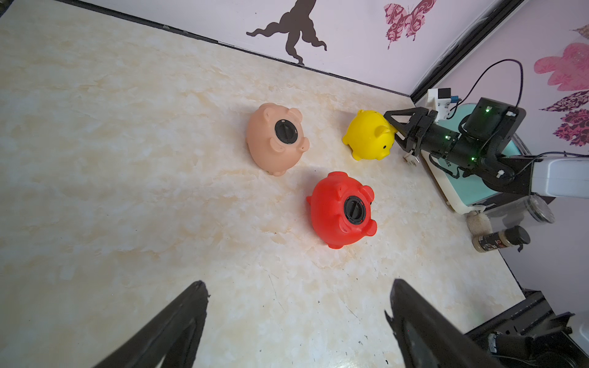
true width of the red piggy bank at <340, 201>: 11.4 centimetres
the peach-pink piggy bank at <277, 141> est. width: 11.6 centimetres
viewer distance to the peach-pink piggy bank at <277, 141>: 33.5 centimetres
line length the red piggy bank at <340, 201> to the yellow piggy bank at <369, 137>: 20.6 centimetres
